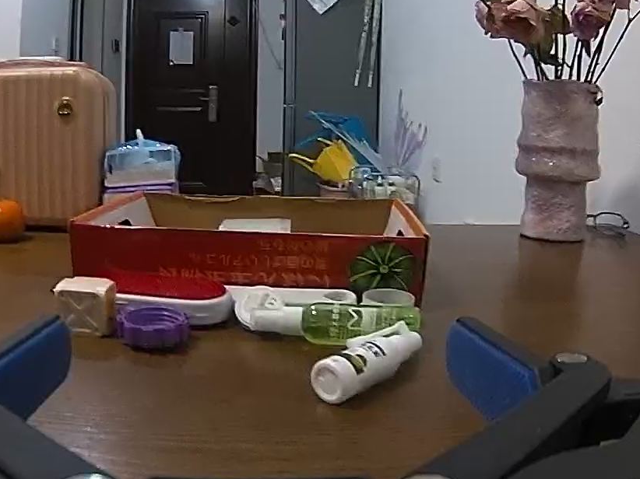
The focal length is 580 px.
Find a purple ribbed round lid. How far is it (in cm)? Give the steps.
Position in the image: (152, 326)
Edges: (117, 327), (189, 327)
Size in the image = 189 − 117 = 72 px
Actual size ≈ 5.3 cm
Depth = focal length × actual size / size in the image = 580 × 5.3 / 72 = 42.7 cm
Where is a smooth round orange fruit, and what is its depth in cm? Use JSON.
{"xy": [2, 219], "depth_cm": 72.1}
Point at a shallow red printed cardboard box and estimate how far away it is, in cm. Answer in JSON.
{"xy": [251, 254], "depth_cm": 50.7}
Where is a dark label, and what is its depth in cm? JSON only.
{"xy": [361, 363], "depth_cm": 34.1}
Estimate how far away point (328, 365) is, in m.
0.335
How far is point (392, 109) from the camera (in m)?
3.010
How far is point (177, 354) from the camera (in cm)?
40.6
